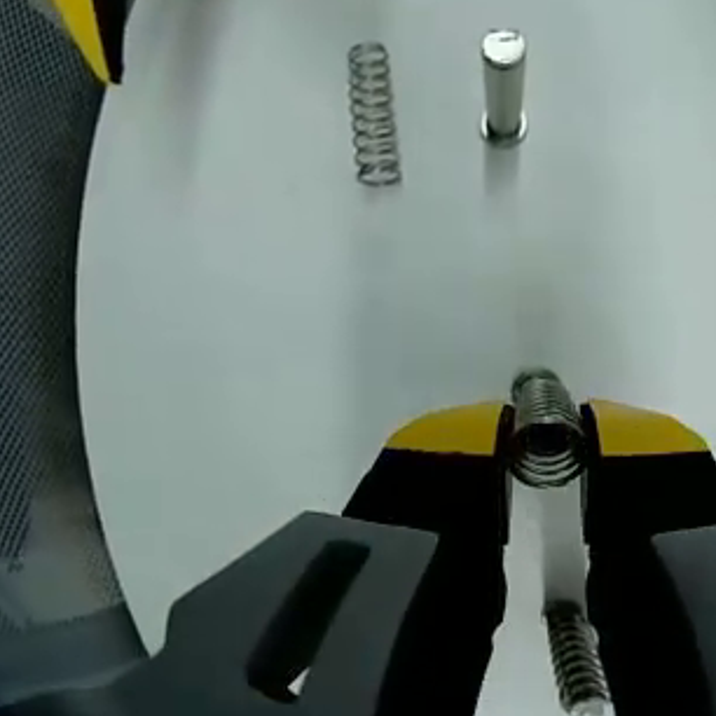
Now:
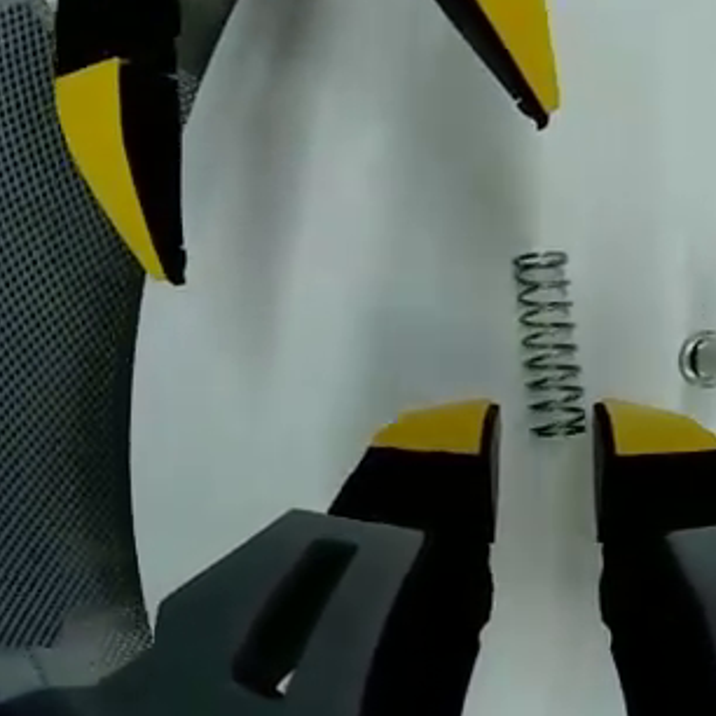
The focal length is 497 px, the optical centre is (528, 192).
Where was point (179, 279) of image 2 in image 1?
[127, 78]
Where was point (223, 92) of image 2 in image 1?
out of view
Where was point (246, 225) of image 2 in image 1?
[180, 85]
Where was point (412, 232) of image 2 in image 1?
[296, 67]
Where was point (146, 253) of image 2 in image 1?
[97, 61]
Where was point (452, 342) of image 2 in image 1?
[321, 138]
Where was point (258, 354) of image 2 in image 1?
[184, 175]
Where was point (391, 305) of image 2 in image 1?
[279, 118]
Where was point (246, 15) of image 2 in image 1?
out of view
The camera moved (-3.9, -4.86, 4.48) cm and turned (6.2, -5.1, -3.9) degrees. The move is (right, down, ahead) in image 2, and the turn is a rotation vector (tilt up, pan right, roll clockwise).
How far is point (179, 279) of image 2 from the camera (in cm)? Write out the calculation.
Match in image 1: (127, 78)
Lens distortion: too large to triangulate
Depth ≈ 8.4 cm
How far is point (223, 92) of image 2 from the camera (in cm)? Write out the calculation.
Match in image 1: out of view, so can't triangulate
Depth ≈ 17.2 cm
